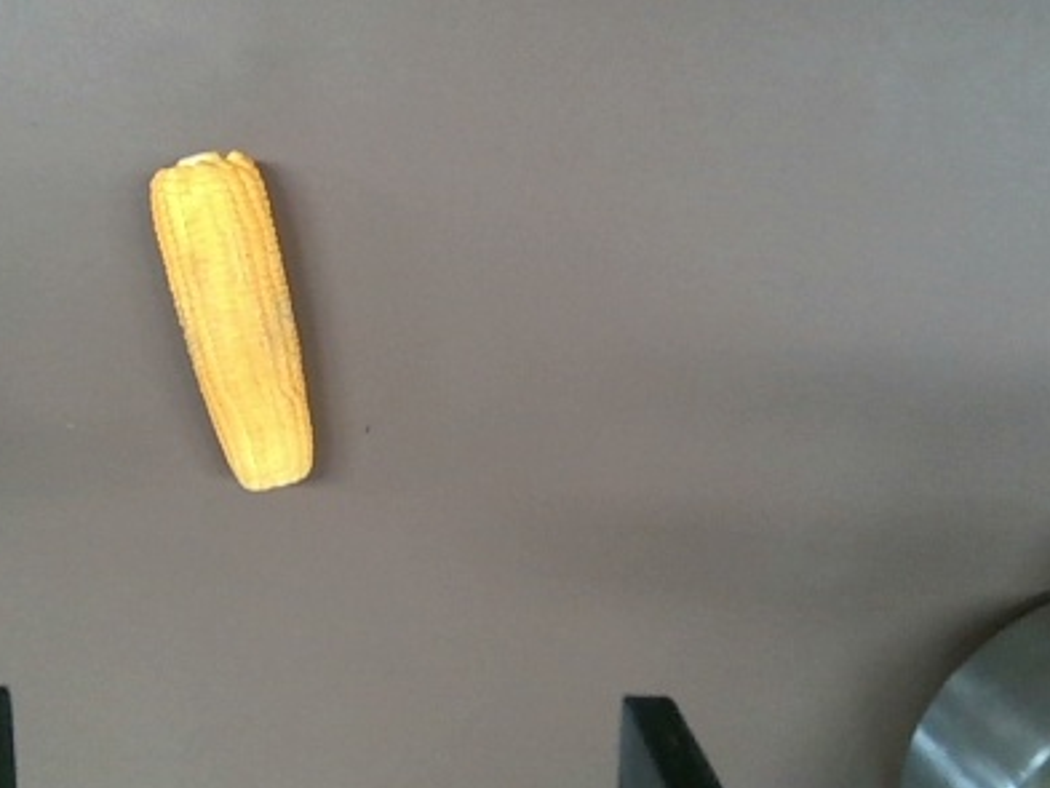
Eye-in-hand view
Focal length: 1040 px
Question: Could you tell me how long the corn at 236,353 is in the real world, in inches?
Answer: Somewhere around 6.0 inches.

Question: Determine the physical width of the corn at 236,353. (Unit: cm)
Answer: About 5.0 centimeters.

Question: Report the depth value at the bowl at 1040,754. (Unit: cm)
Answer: Roughly 43.2 centimeters.

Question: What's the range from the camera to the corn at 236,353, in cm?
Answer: I'd estimate 45.6 centimeters.

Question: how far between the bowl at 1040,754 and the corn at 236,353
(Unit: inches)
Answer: Around 15.1 inches, point to point.

